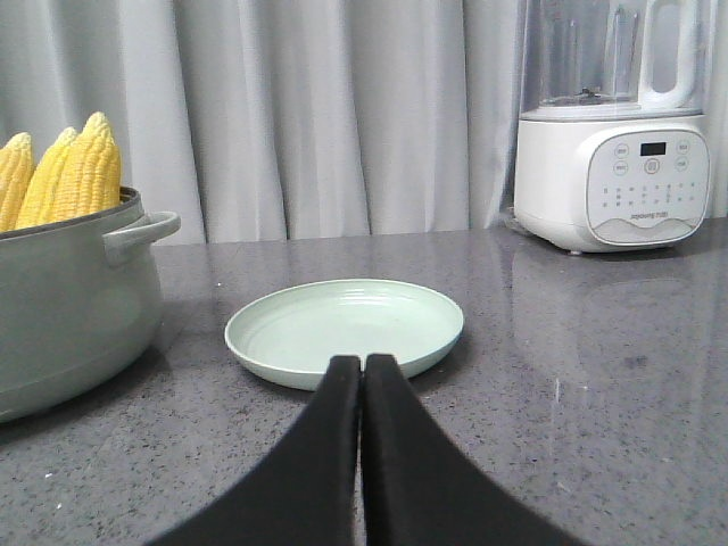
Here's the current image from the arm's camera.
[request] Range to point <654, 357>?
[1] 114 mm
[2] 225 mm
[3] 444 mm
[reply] 3
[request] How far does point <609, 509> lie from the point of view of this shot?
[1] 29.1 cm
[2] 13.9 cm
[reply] 1
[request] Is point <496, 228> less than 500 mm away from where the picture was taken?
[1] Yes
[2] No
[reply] 2
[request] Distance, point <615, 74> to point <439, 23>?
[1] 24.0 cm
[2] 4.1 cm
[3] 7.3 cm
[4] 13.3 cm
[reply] 1
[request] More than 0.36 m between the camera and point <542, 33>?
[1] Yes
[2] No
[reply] 1
